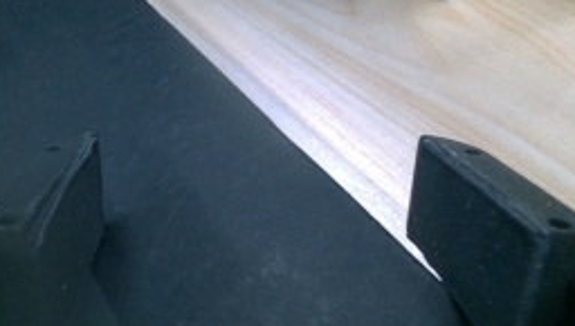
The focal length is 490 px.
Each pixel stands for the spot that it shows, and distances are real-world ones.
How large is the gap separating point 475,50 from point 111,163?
129 millimetres

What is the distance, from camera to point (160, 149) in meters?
0.101

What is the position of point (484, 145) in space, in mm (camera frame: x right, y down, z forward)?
(57, -6, 153)

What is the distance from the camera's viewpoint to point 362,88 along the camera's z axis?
6.63 inches

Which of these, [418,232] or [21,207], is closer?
[21,207]

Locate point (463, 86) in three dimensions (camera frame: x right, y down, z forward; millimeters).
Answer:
(55, -25, 165)

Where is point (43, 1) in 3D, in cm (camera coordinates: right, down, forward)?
(-8.0, -5.3, 14.8)

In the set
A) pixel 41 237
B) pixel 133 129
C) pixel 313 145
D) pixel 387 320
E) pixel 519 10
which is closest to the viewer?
pixel 41 237

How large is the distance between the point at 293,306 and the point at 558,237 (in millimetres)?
38

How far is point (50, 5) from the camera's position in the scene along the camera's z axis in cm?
14.6

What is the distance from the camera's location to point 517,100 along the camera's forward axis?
161 mm

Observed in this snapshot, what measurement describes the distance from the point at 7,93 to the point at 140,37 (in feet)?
0.127

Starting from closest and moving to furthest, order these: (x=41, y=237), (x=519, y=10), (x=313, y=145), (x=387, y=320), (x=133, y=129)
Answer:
(x=41, y=237)
(x=387, y=320)
(x=133, y=129)
(x=313, y=145)
(x=519, y=10)

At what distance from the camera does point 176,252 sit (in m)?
0.088

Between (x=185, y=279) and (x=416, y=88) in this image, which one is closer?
(x=185, y=279)

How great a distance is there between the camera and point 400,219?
14.2 cm

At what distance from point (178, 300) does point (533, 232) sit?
0.054 meters

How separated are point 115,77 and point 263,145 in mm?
46

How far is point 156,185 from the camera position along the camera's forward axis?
9.6cm

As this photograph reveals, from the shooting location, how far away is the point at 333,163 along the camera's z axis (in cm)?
15.4

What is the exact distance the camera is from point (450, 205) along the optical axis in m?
0.083

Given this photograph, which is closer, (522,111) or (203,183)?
(203,183)

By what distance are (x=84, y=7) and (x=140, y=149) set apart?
0.070m
